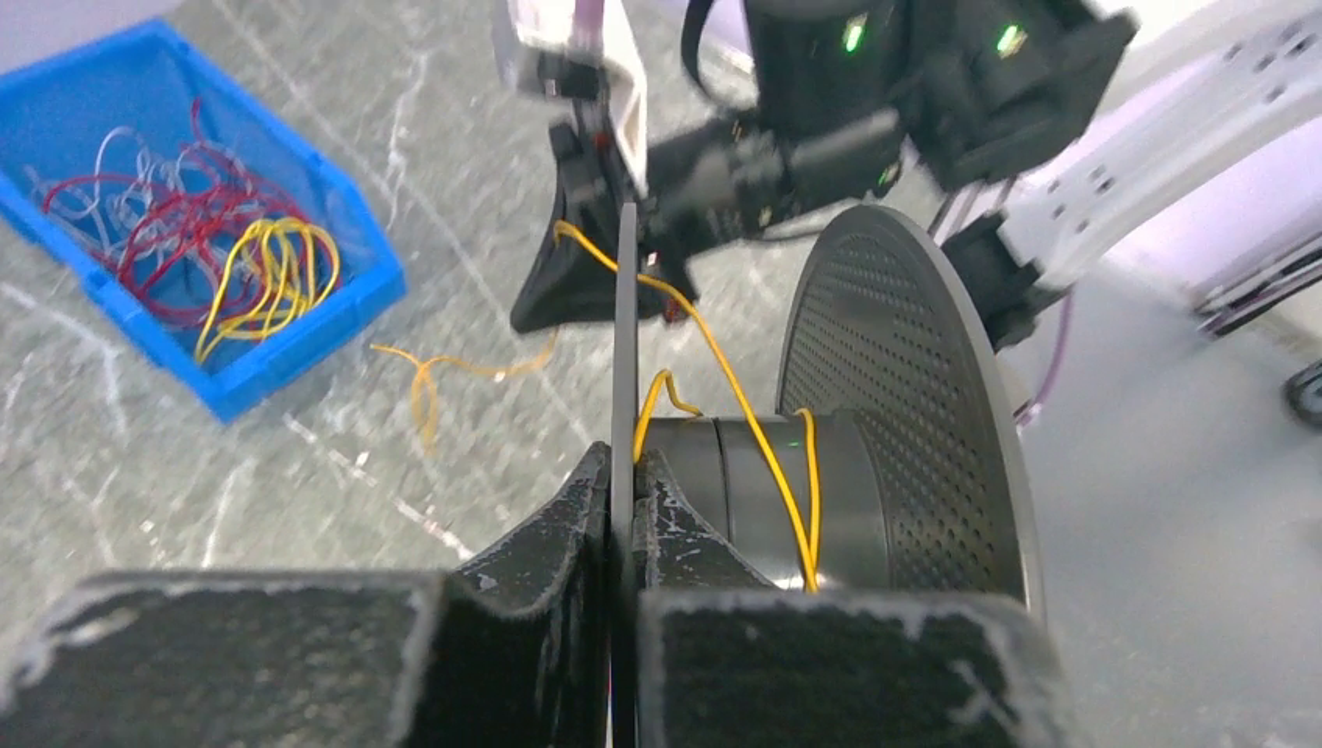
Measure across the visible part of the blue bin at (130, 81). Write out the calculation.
Physical size ≈ 16.2 cm
Edges: (92, 298), (272, 114)
Apparent size = √((272 − 92)² + (298 − 114)²) = 257 px
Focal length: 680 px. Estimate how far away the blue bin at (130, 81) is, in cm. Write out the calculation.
Depth = focal length × physical size / apparent size = 680 × 16.2 / 257 = 42.9 cm
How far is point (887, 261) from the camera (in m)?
0.165
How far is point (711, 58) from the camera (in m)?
0.753
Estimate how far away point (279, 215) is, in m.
0.504
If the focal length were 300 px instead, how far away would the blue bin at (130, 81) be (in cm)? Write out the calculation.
Depth = focal length × physical size / apparent size = 300 × 16.2 / 257 = 18.9 cm
